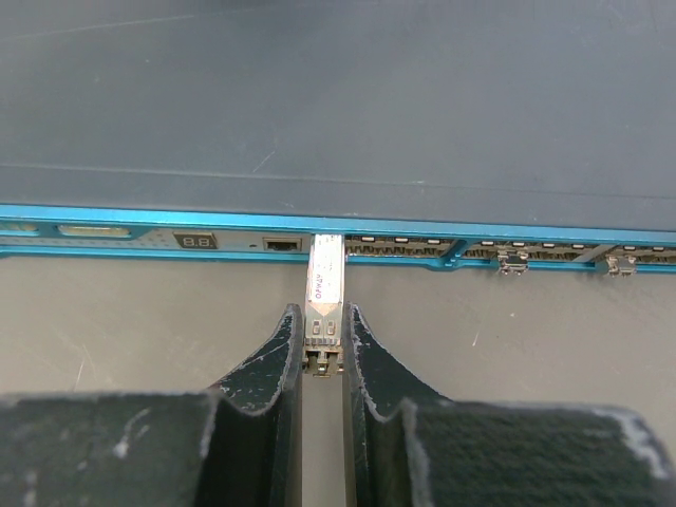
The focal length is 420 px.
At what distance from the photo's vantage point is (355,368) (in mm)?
90

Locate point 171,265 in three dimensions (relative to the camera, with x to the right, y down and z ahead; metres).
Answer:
(-0.075, 0.004, 0.185)

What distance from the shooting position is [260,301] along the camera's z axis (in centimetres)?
18.4

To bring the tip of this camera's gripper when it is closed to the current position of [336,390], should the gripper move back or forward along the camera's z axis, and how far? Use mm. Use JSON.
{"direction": "back", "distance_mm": 73}

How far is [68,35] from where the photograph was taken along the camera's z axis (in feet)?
0.580

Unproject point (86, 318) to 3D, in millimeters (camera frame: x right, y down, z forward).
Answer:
(-106, 26, 173)

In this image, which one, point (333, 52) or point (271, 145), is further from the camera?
point (333, 52)

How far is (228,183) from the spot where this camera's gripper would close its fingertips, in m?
0.062

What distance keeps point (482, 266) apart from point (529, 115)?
7.3 centimetres

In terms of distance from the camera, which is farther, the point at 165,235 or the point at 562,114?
the point at 562,114

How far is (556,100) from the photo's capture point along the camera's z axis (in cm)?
19.4

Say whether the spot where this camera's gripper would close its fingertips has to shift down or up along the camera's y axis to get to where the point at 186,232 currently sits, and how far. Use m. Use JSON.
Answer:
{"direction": "up", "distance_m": 0.030}

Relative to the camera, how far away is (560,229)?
16.7 centimetres

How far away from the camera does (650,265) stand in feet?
0.670

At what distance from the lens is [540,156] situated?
180mm

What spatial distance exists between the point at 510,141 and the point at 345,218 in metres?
0.085

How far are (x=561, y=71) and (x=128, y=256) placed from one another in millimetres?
222

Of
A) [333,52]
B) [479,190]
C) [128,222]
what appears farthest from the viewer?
[333,52]

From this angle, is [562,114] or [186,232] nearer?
[186,232]

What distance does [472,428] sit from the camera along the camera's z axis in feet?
0.107

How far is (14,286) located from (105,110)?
0.085 m

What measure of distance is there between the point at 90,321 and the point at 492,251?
0.175 m

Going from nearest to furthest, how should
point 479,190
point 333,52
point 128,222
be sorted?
point 128,222 → point 479,190 → point 333,52

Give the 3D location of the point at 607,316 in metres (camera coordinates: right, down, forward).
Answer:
(0.131, 0.029, 0.198)

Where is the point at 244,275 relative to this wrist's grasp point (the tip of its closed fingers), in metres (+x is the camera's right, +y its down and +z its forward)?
(-0.039, -0.012, 0.039)

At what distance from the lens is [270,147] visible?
0.546 feet
